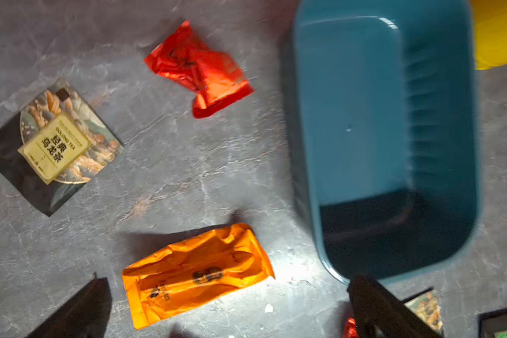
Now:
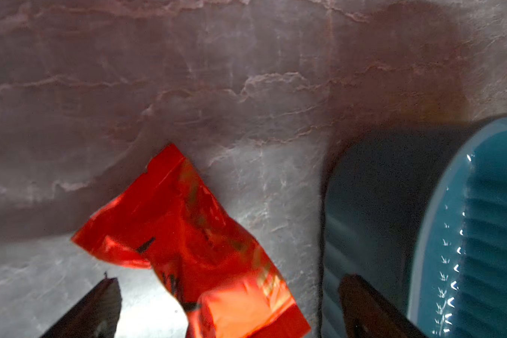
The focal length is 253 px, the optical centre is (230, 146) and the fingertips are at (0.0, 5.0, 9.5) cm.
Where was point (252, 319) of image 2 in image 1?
[227, 89]
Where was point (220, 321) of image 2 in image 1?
[211, 87]
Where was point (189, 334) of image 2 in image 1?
[197, 98]
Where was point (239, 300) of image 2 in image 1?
[220, 80]
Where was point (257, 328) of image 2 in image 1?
[229, 94]
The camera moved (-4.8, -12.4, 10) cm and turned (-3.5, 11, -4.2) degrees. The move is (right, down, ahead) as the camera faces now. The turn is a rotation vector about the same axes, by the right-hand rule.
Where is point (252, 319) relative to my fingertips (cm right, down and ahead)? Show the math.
Same point in image 1: (227, 89)
Lens distortion: small
Corrected for the turn = (227, 89) rotated by (3.5, -11, 4.2) degrees = (182, 69)
Disparity in y = 69 - 319 = -250 px
Pixels from centre = 69 - 146 = -77 px
Depth = (focal length * move down - pixels from centre * move ahead) / disparity = (253 * (-12.4) - (-77) * 10) / (-250) = (-3137.2 - (-770)) / (-250) = -2367.2 / (-250) = 9.5 cm
Right of the camera ≈ 0.8 cm
Down from the camera ≈ 6.1 cm
From the fingertips = (right, down, depth) - fingertips = (0.8, 6.1, 9.5) - (0.0, 5.0, 9.5) = (0.8, 1.1, 0.0) cm
Would the fingertips close on that exact spot? yes
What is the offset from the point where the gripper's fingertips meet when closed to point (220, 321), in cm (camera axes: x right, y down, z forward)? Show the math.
Same point in image 1: (211, 87)
Lens distortion: small
Corrected for the turn = (211, 87) rotated by (3.5, -11, 4.2) degrees = (165, 65)
Disparity in y = 65 - 321 = -256 px
Pixels from centre = 65 - 146 = -81 px
Depth = (focal length * move down - pixels from centre * move ahead) / disparity = (253 * (-12.4) - (-81) * 10) / (-256) = (-3137.2 - (-810)) / (-256) = -2327.2 / (-256) = 9.1 cm
Right of the camera ≈ -0.4 cm
Down from the camera ≈ 5.9 cm
From the fingertips = (right, down, depth) - fingertips = (-0.4, 5.9, 9.1) - (0.0, 5.0, 9.5) = (-0.4, 0.9, -0.4) cm
Would the fingertips close on that exact spot? yes
